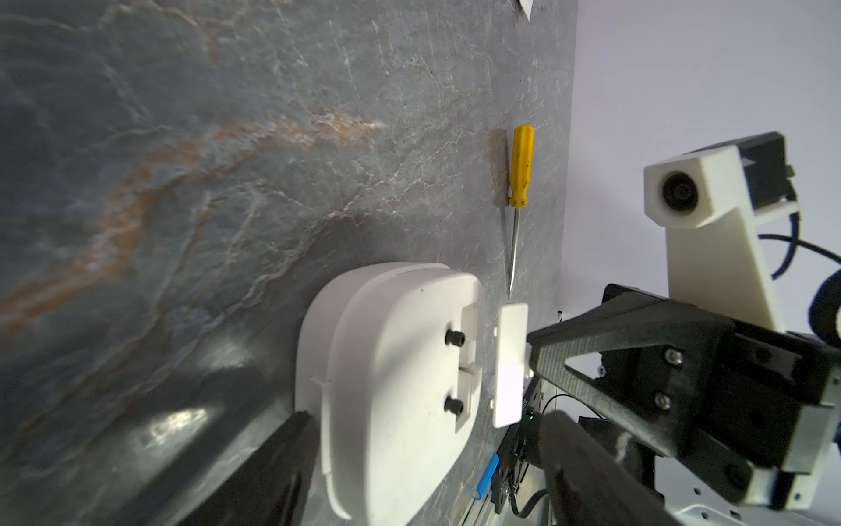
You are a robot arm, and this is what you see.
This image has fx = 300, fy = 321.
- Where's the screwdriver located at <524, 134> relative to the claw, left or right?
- Right.
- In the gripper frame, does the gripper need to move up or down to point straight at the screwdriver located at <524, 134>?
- Up.
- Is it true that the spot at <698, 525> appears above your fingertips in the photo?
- No.
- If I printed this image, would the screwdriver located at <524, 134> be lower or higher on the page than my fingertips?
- Higher.
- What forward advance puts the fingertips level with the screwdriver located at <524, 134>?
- 21.5 cm.
